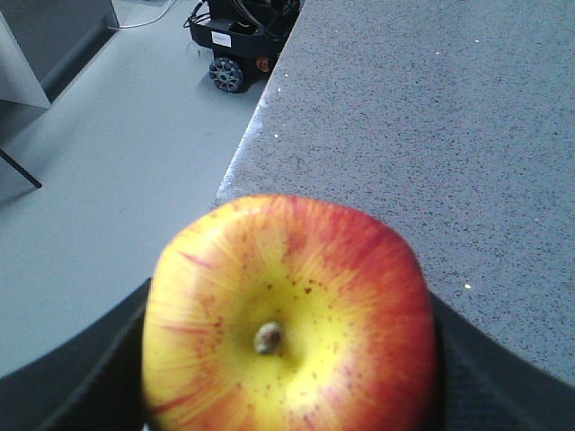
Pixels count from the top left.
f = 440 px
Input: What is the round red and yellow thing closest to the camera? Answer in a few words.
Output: An apple or similar fruit
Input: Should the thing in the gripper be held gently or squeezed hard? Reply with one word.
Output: Gently
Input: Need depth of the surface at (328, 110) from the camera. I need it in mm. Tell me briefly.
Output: Depth: 568 mm.
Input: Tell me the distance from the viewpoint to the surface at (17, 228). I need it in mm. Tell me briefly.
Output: 1504 mm from the camera.
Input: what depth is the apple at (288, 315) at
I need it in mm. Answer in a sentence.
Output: It's roughly 92 mm from the lens.
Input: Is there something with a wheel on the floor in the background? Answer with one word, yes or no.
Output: Yes
